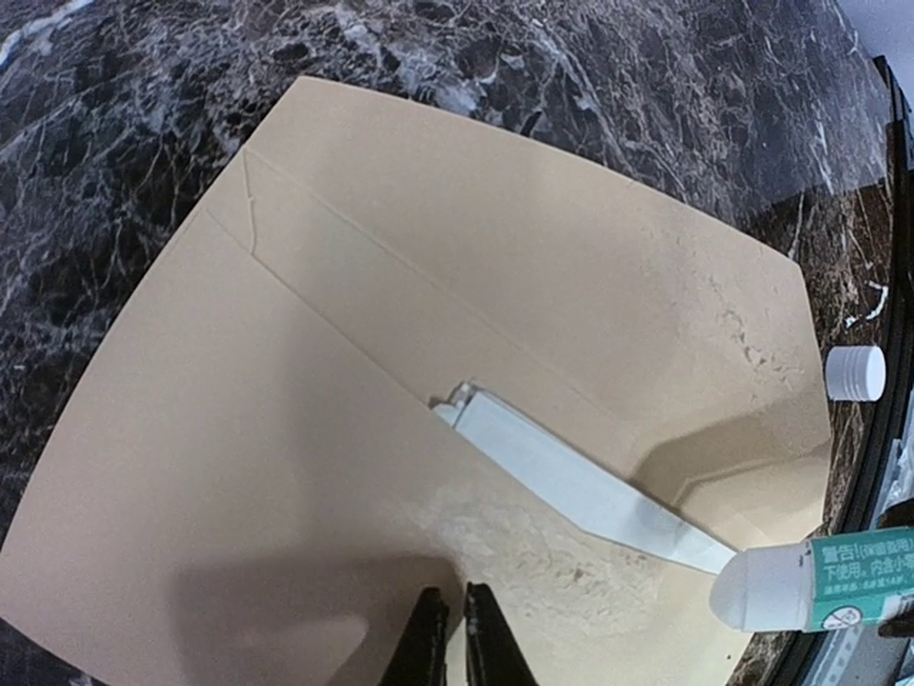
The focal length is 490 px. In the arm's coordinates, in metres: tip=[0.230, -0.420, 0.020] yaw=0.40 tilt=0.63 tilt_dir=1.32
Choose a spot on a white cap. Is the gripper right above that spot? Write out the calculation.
White cap: pixel (854, 373)
Where the gripper would land: (449, 597)
Offset right in the picture ≈ 0.177 m
Offset up in the picture ≈ 0.044 m
Picture right, in the arm's axes = (cos(yaw), sin(yaw)) = (cos(0.40), sin(0.40)) = (0.921, 0.389)
Picture up, in the arm's axes = (-sin(yaw), cos(yaw)) = (-0.389, 0.921)
Move = offset right × picture right + offset up × picture up = 0.177 × (0.921, 0.389) + 0.044 × (-0.389, 0.921) = (0.146, 0.109) m
Goal = tip + move = (0.230, -0.420) + (0.146, 0.109) = (0.376, -0.311) m
Length of the move = √(0.146² + 0.109²) = 0.182 m
Lined up (within 0.02 m)? 0.182 ≥ 0.02, so no
